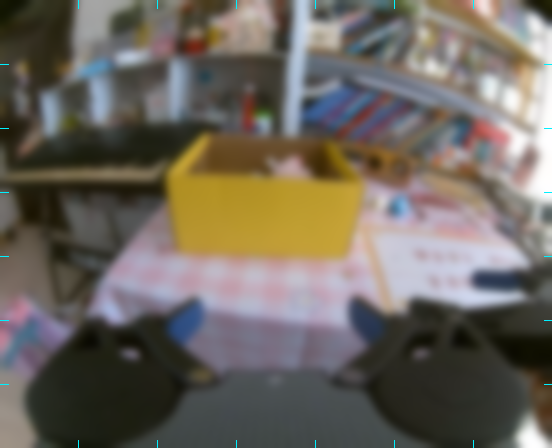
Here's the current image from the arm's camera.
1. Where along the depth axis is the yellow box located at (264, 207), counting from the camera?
Along the camera's viewing axis, the yellow box located at (264, 207) is 30.3 cm out.
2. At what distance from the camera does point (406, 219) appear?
Looking through the camera, point (406, 219) is about 47.3 cm away.
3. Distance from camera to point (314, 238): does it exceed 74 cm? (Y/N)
N
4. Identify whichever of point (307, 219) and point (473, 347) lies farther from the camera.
Between point (307, 219) and point (473, 347), the object deeper in the scene is point (307, 219).
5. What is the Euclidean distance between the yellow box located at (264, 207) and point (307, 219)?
Going straight from the yellow box located at (264, 207) to point (307, 219) covers 5.5 cm.
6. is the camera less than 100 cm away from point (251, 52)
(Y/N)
Y
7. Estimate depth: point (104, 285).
Point (104, 285) appears at a camera distance of 28.3 cm.
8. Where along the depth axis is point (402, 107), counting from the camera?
The camera is separated from point (402, 107) by 69.2 cm.
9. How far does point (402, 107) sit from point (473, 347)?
The distance separating point (473, 347) and point (402, 107) is roughly 85.6 cm.
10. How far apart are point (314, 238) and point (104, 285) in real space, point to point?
The distance separating point (314, 238) and point (104, 285) is roughly 29.0 cm.
